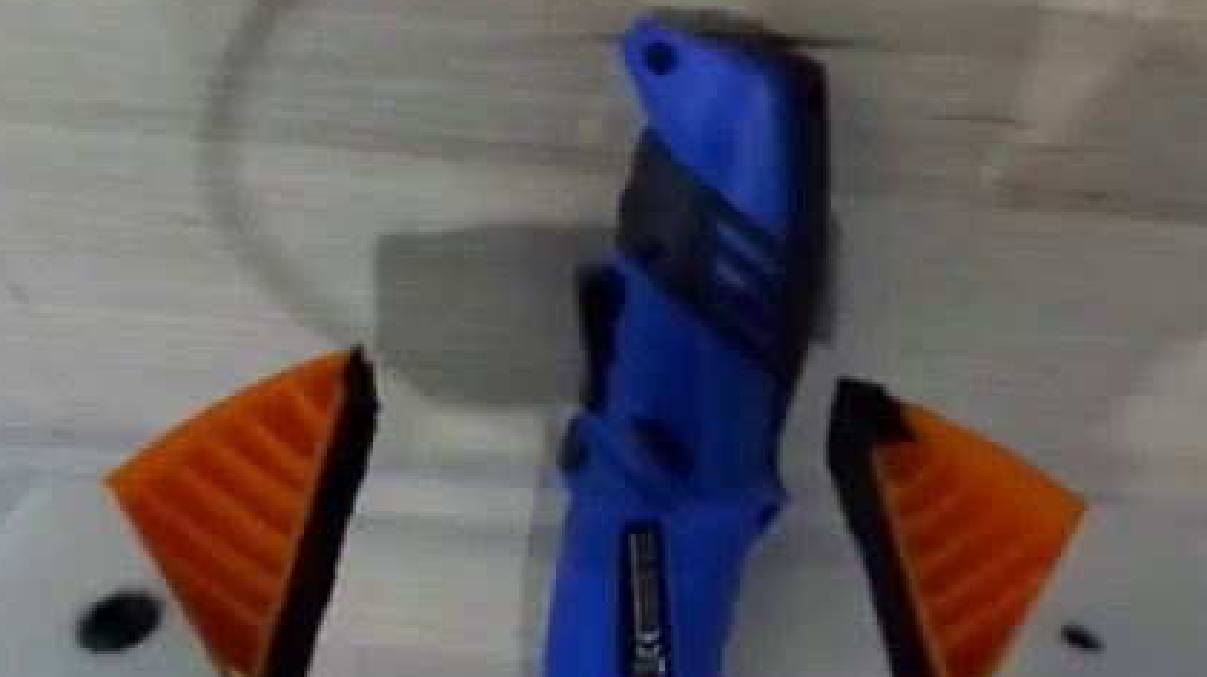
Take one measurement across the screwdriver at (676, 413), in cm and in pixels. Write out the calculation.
Actual size ≈ 4.6 cm
Endpoints: (583, 398), (780, 431)
Apparent size = √((780 - 583)² + (431 - 398)²) = 200 px
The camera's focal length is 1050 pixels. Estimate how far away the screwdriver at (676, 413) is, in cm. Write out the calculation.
Depth = focal length · actual size / apparent size = 1050 · 4.6 / 200 = 24.1 cm
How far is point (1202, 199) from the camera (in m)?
0.250
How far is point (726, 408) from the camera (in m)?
0.233
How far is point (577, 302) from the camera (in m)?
0.265
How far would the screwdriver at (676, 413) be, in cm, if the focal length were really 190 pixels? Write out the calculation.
Depth = focal length · actual size / apparent size = 190 · 4.6 / 200 = 4.4 cm
